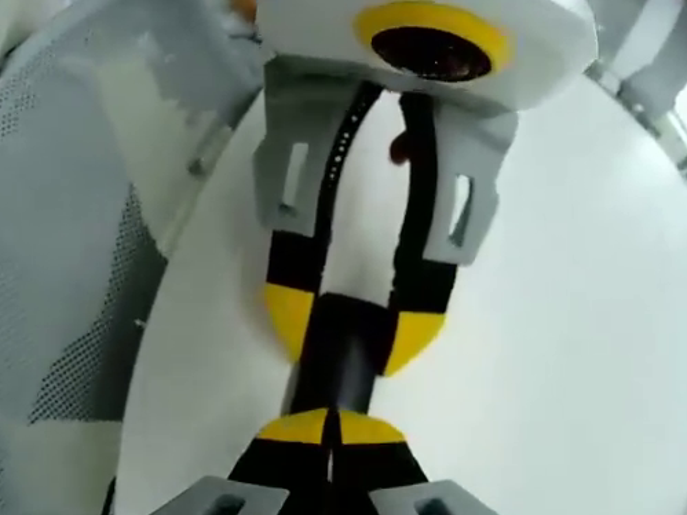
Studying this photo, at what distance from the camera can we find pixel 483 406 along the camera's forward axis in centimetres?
15.6

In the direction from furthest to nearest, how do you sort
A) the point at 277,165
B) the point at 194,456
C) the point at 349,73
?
1. the point at 194,456
2. the point at 277,165
3. the point at 349,73

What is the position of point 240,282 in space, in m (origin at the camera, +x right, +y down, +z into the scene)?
(-0.062, 0.015, 0.167)

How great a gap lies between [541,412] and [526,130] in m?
0.284

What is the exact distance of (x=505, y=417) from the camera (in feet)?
0.503

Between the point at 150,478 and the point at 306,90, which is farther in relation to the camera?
the point at 150,478

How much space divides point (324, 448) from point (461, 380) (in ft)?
0.386

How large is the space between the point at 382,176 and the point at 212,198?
121mm

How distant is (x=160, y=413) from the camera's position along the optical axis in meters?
0.132

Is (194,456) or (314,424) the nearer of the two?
(314,424)

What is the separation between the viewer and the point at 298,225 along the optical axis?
110 mm

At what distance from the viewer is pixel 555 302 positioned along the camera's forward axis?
18.7cm

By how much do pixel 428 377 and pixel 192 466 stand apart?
0.155 metres

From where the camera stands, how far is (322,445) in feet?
0.255

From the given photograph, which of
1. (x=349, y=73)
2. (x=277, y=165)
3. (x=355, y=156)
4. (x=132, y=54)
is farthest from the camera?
(x=132, y=54)

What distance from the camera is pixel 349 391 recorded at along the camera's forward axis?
0.134 meters

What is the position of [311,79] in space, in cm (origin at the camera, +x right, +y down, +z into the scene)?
(-1.0, -5.9, 8.3)

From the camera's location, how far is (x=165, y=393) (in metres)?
0.138

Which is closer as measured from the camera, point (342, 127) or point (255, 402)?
point (342, 127)

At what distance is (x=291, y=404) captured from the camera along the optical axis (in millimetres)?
138

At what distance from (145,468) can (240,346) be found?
4.48 inches

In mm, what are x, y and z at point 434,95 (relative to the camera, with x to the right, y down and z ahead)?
(31, -54, 83)

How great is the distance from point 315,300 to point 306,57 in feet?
0.315
